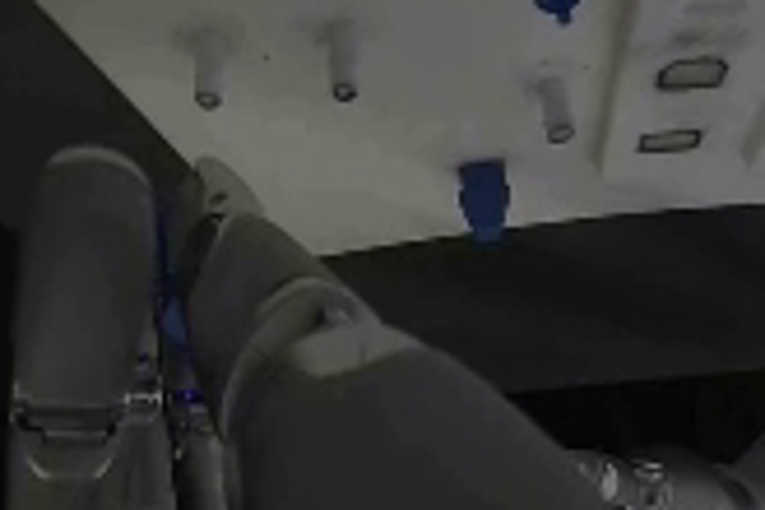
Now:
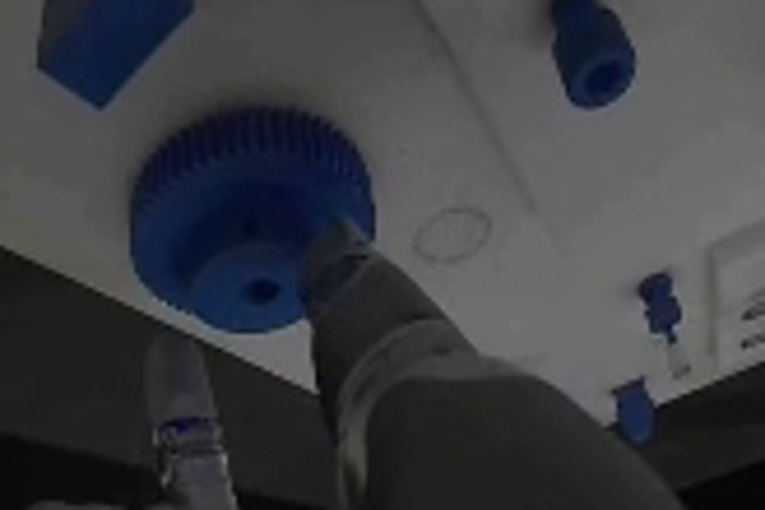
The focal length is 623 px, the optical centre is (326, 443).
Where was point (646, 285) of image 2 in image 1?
out of view
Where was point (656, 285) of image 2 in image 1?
out of view
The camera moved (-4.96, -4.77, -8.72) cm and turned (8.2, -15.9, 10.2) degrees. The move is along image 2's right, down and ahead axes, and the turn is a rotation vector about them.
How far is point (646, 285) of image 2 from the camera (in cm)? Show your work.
Same point in image 1: out of view, so can't triangulate
Estimated depth ≈ 21.6 cm
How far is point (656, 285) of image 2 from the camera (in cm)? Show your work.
Same point in image 1: out of view, so can't triangulate
Estimated depth ≈ 21.4 cm
